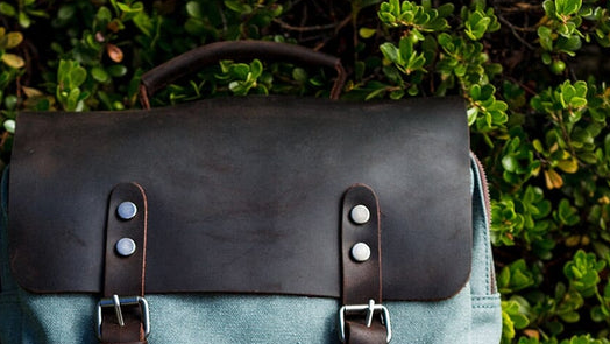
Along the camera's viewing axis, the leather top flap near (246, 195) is 99.0 centimetres out.
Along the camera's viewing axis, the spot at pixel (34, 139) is 100.8 centimetres out.
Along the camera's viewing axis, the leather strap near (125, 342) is 97.1 centimetres out.
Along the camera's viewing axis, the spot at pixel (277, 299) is 98.8 centimetres out.
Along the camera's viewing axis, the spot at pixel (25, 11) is 110.9 centimetres out.
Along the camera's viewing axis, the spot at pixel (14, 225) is 99.2 centimetres out.
